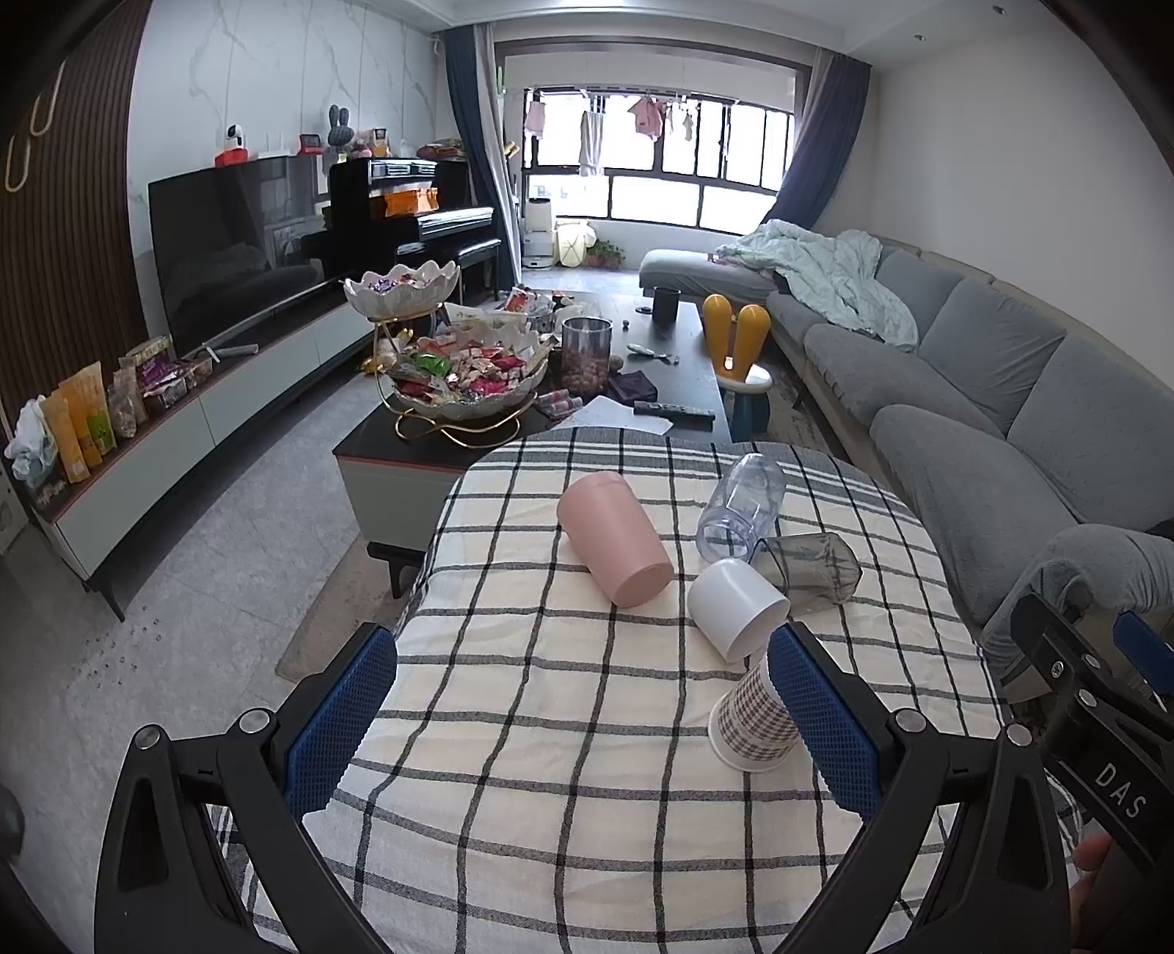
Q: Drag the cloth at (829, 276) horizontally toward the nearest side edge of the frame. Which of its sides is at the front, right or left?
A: right
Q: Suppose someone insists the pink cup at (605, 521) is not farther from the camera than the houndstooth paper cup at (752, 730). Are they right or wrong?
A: wrong
